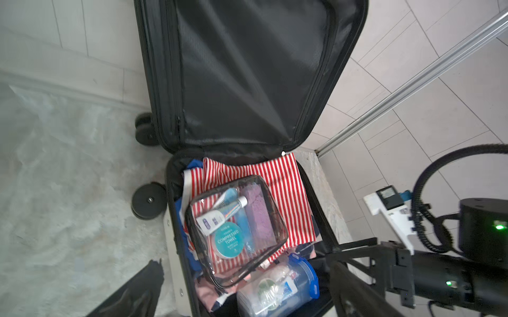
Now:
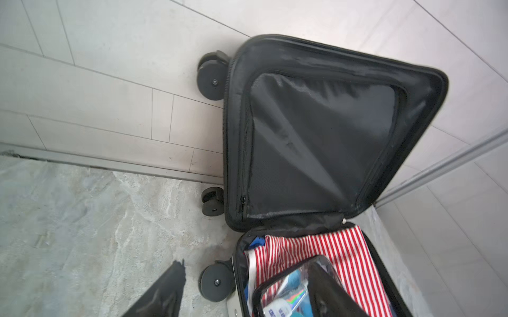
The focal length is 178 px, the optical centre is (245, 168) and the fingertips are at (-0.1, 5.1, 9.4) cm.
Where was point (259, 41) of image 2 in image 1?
out of view
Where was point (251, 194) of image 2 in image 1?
[187, 115]
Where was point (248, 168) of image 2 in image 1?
[178, 79]
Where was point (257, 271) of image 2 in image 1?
[192, 188]
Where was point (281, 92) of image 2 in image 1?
out of view
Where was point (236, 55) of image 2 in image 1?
out of view
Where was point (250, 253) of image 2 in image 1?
[186, 172]
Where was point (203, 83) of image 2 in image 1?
out of view
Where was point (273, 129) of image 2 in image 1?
[201, 34]
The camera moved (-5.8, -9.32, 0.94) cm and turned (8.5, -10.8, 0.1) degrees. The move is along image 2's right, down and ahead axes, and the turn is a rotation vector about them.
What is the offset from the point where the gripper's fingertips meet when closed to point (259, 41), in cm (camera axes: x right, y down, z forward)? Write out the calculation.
Match in image 1: out of view, so can't triangulate
Estimated depth ~ 22.1 cm
Right of the camera ~ 1.7 cm
Down from the camera ~ -14.8 cm
From the fingertips = (right, down, depth) - fingertips = (1.7, -14.8, 22.1) - (-0.1, 5.1, 9.4) = (1.8, -19.9, 12.7) cm
Between the fingers? no
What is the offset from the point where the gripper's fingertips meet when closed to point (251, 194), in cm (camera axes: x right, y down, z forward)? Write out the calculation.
Match in image 1: (187, 115)
Lens distortion: small, but non-square pixels can throw off triangulation
Estimated depth ~ 35.9 cm
Right of the camera ~ 1.1 cm
Down from the camera ~ 5.0 cm
From the fingertips = (right, down, depth) - fingertips = (1.1, 5.0, 35.9) - (-0.1, 5.1, 9.4) = (1.2, -0.1, 26.5) cm
Between the fingers? no
